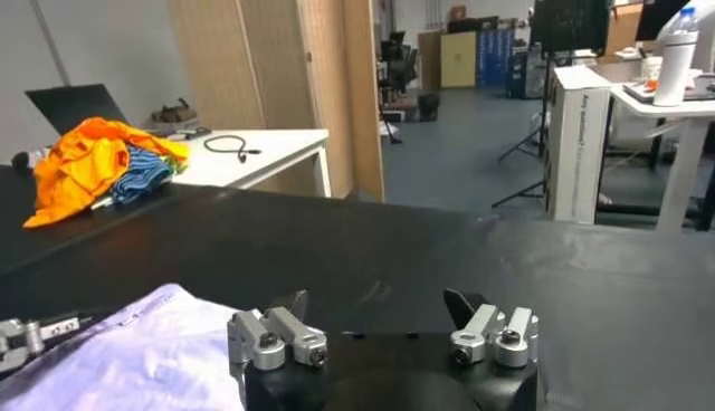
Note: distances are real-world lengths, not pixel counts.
the spot at pixel column 98, row 200 to the spot at pixel column 494, row 144 dist: 3.52 meters
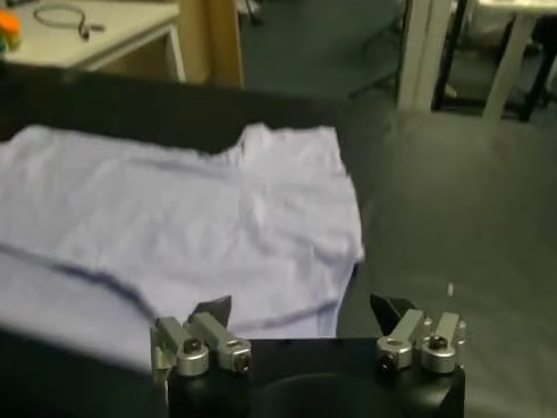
the spot at pixel column 158, row 208 to the spot at pixel column 285, row 322 dist: 0.24 meters
